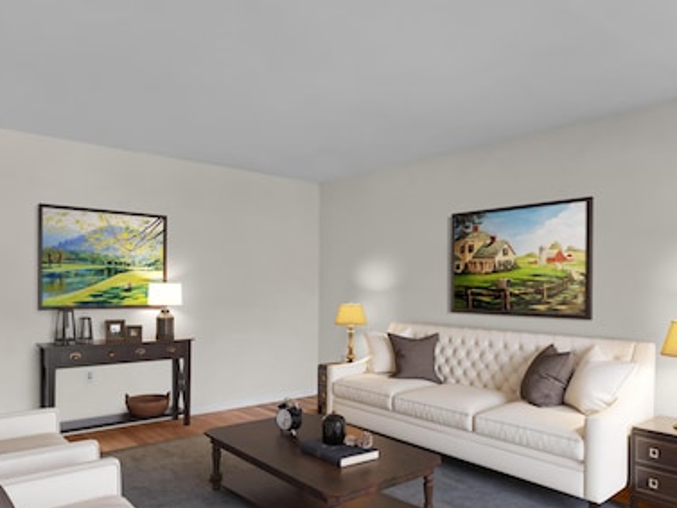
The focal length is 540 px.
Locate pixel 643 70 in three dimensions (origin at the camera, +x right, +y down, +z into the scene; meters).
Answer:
(1.74, -1.04, 3.16)

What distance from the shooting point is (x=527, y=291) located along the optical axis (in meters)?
4.42

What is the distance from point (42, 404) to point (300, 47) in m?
3.51

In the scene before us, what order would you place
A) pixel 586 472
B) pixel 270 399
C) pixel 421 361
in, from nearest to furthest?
pixel 586 472 → pixel 421 361 → pixel 270 399

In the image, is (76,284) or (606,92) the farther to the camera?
(76,284)

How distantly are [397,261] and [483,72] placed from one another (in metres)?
2.60

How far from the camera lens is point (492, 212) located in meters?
4.70

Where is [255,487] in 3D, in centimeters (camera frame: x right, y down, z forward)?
(-52, 146, 328)

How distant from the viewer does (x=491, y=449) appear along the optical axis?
3.49 meters

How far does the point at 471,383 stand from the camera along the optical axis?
447 centimetres

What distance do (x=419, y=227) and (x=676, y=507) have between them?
313cm

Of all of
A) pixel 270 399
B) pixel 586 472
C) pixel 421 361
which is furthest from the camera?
pixel 270 399

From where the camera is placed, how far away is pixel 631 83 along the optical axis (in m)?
3.35

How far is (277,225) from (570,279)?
3.21 metres

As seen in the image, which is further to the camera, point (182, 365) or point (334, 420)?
point (182, 365)

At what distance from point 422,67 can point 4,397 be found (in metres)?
4.05

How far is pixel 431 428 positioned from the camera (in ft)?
12.7

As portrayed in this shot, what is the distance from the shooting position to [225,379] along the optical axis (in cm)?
557

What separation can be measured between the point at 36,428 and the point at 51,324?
1.84 m

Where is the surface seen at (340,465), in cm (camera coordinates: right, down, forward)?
(1, 112, 279)

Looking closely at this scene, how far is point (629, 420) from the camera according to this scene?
3279 millimetres

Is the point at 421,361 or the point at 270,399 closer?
the point at 421,361

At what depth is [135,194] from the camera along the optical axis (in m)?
5.08
